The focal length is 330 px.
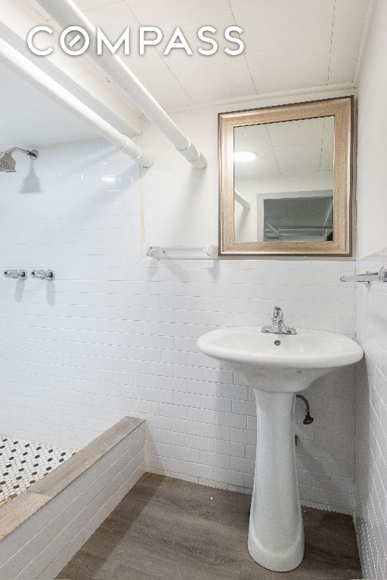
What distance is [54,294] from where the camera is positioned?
2240 mm

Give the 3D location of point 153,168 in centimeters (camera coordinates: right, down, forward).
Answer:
(-24, -74, 198)

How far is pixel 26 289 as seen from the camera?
232 centimetres

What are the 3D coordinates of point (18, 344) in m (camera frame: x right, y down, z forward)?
(-1.26, 0.39, 2.36)

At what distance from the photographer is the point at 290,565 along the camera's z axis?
139 cm

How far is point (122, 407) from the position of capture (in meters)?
2.09

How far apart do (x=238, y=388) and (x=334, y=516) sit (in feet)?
2.58

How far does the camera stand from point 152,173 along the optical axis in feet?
6.50

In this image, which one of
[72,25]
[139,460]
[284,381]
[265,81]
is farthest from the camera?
[139,460]

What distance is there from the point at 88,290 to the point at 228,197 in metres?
1.07

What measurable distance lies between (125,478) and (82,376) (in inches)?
27.3

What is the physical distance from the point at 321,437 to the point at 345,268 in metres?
0.90

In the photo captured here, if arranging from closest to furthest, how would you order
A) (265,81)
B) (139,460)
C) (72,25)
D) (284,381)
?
(72,25) → (284,381) → (265,81) → (139,460)

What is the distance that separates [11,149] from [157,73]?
107 cm

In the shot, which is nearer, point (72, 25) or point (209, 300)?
point (72, 25)

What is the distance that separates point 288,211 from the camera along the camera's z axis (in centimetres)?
173

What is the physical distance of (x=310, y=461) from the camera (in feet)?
5.74

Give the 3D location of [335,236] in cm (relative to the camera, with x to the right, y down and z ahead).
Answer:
(72, -27, 166)

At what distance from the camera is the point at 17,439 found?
7.75 ft

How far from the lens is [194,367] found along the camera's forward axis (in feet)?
6.37

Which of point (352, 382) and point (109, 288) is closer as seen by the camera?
point (352, 382)

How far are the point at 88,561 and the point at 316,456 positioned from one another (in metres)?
1.19

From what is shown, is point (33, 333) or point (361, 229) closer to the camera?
point (361, 229)
